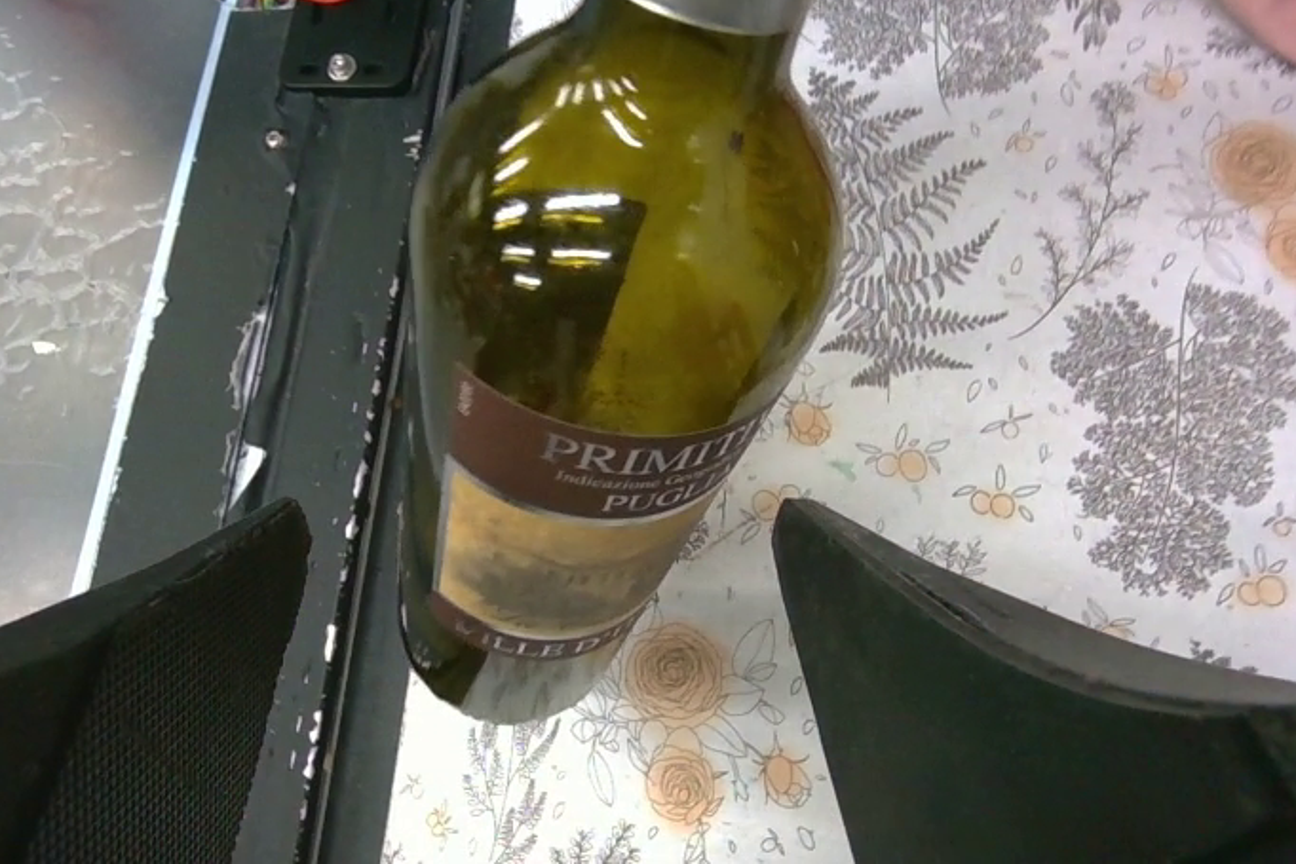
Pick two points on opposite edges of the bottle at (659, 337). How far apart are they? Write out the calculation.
Real size: about 6.6 cm
Opposite edges: (408, 332), (809, 341)
Size in pixels = sqrt((809 - 408)^2 + (341 - 332)^2) = 401 px
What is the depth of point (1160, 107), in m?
0.357
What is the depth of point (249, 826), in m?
0.335
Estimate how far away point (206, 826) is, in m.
0.106
